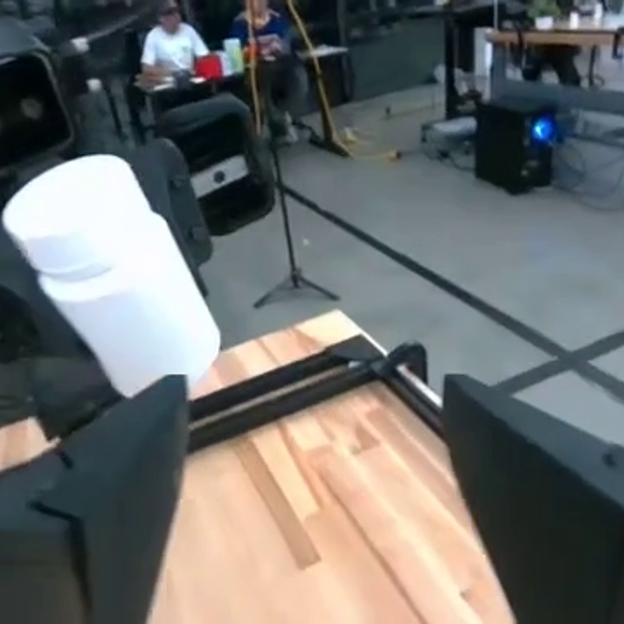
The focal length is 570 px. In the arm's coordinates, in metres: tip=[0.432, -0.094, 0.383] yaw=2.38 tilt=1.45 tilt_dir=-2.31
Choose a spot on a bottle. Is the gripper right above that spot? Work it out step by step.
Bottle: at (108, 274)
Where the gripper would land: below the picture
Gap right in the picture ≈ -0.052 m
Gap up in the picture ≈ 0.046 m
Picture right, in the arm's axes = (cos(yaw), sin(yaw)) = (cos(2.38), sin(2.38)) = (-0.724, 0.690)
Picture up, in the arm's axes = (-sin(yaw), cos(yaw)) = (-0.690, -0.724)
Move = gap right × picture right + gap up × picture up = -0.052 × (-0.724, 0.690) + 0.046 × (-0.690, -0.724) = (0.006, -0.069) m
New position = tip + move = (0.432, -0.094) + (0.006, -0.069) = (0.438, -0.163) m
Distance to move = √(0.006² + (-0.069)²) = 0.069 m
Lined up (within 0.02 m)? 0.069 ≥ 0.02, so no
